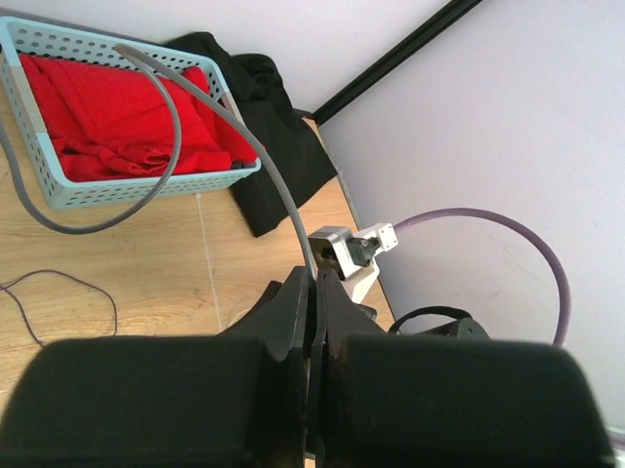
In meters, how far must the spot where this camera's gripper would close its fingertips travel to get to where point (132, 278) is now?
0.397

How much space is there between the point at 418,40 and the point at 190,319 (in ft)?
2.380

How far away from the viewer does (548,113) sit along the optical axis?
2.253ft

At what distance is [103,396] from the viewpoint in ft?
0.105

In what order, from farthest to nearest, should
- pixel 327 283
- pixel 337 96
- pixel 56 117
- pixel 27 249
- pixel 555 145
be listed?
1. pixel 337 96
2. pixel 555 145
3. pixel 56 117
4. pixel 27 249
5. pixel 327 283

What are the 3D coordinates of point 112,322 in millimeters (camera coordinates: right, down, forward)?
(-231, 104, 443)

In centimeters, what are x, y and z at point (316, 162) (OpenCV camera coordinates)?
(1.2, -15.2, 82.8)

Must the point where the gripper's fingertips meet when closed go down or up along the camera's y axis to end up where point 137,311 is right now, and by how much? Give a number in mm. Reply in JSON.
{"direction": "down", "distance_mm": 78}

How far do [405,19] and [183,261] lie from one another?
0.649 metres

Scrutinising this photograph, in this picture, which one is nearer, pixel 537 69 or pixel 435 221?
pixel 537 69

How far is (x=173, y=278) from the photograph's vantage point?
0.519m

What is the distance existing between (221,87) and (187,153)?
0.515 ft

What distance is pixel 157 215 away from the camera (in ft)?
1.769

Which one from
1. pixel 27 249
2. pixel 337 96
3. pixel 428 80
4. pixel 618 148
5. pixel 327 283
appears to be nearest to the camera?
pixel 327 283

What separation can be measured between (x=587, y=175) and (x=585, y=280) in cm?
18.5

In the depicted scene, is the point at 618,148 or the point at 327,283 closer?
the point at 327,283

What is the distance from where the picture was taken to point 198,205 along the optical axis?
59.5 centimetres

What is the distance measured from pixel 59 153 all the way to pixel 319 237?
1.073 feet

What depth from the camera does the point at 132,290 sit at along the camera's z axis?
0.474 m

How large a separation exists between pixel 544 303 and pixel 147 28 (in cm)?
82.4

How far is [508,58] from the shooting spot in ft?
2.377

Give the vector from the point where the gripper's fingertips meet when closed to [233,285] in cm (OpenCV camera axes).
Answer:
(-11.1, 6.1, 43.2)

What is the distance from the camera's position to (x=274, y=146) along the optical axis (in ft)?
2.335

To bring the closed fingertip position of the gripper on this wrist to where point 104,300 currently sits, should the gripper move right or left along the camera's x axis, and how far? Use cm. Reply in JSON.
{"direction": "left", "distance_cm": 23.6}

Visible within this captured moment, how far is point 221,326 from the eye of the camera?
0.540m

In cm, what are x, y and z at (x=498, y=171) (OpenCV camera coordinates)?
(36.7, -12.1, 74.6)

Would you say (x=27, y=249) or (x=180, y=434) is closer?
(x=180, y=434)
